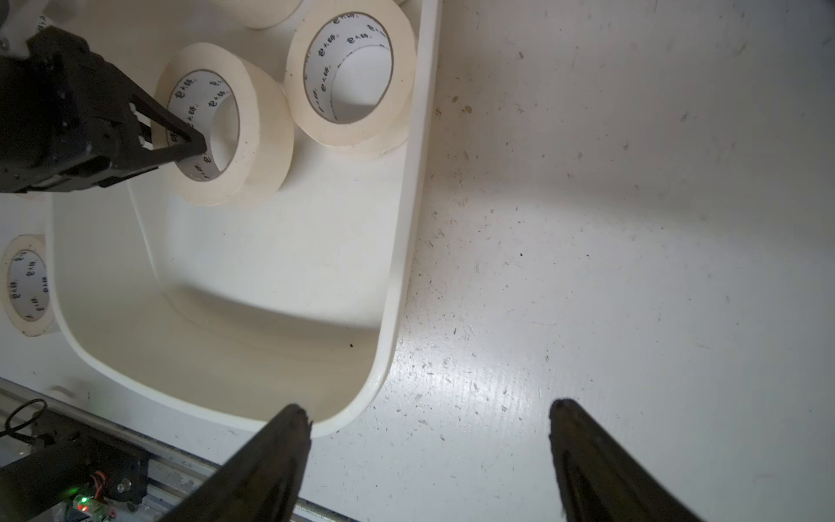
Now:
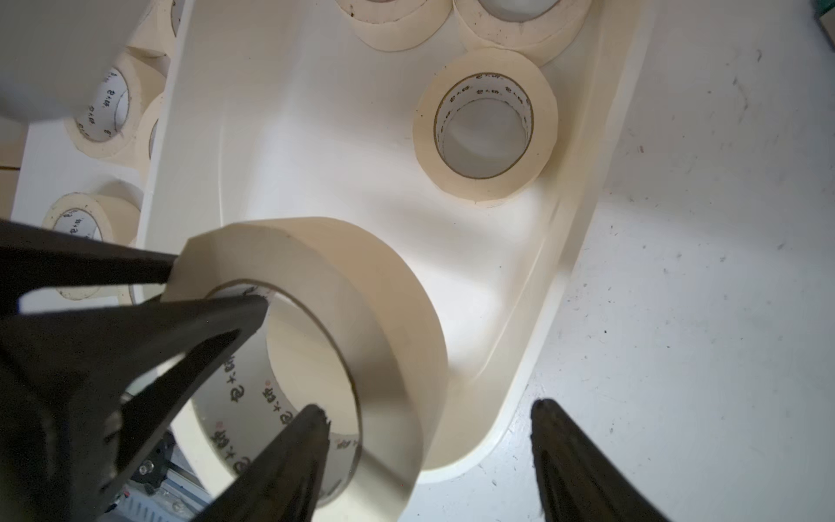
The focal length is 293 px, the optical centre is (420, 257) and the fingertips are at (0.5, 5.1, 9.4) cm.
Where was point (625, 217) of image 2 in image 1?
[518, 130]
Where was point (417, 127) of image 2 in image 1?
[289, 89]
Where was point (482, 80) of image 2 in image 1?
[343, 24]
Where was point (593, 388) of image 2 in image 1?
[520, 317]
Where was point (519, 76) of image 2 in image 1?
[373, 10]
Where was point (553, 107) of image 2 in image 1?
[409, 30]
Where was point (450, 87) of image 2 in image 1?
[312, 38]
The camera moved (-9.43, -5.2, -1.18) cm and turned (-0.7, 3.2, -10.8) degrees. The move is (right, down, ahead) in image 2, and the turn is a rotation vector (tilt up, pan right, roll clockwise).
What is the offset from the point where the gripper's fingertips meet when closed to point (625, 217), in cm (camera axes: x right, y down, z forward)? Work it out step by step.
In image 1: (518, 130)
Lens distortion: small
With the camera's turn undone = (518, 130) rotated by (0.7, -3.2, 10.8) degrees = (523, 147)
Parallax in x = 523 - 625 = -102 px
Pixels from centre = 523 - 420 = 103 px
Depth = (focal length · move right - pixels from centre · move ahead) / parallax = (293 · (-9.43) - 103 · (-1.18)) / (-102) = (-2762.99 - (-121.54)) / (-102) = -2641.45 / (-102) = 25.9 cm
Right of the camera ≈ 18.1 cm
Down from the camera ≈ -3.3 cm
Offset = (right, down, depth) - fingertips = (18.1, -3.3, 25.9) - (0.5, 5.1, 9.4) = (17.6, -8.4, 16.5) cm
If I closed now, would that point be between the fingertips? no
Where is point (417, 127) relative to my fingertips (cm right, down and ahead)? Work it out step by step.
In image 1: (289, 89)
Lens distortion: small
With the camera's turn undone = (289, 89) rotated by (0.7, -3.2, 10.8) degrees = (304, 56)
Parallax in x = 304 - 417 = -113 px
Pixels from centre = 304 - 420 = -116 px
Depth = (focal length · move right - pixels from centre · move ahead) / parallax = (293 · (-9.43) - (-116) · (-1.18)) / (-113) = (-2762.99 - 136.88) / (-113) = -2899.87 / (-113) = 25.7 cm
Right of the camera ≈ -0.3 cm
Down from the camera ≈ -10.6 cm
Offset = (right, down, depth) - fingertips = (-0.3, -10.6, 25.7) - (0.5, 5.1, 9.4) = (-0.8, -15.7, 16.3) cm
If I closed now, would that point be between the fingertips? no
